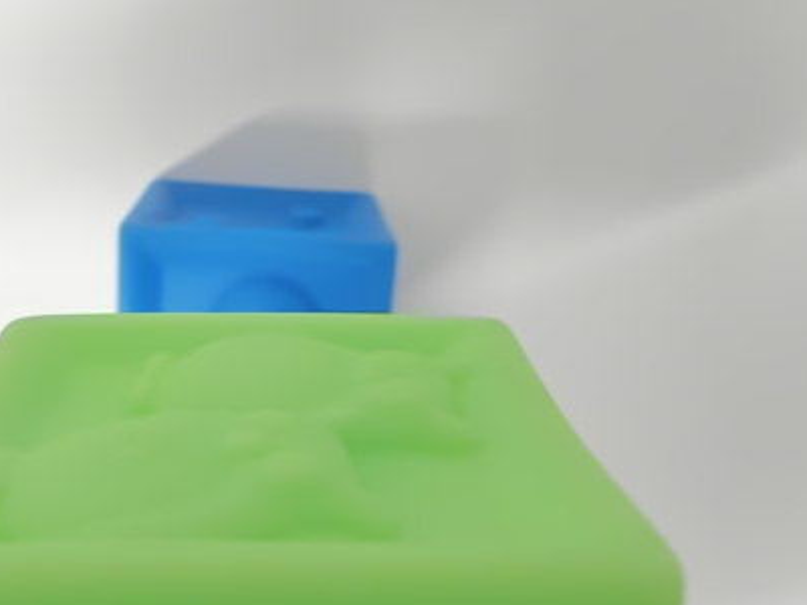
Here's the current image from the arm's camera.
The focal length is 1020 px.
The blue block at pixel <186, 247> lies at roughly 19 centimetres from the camera.
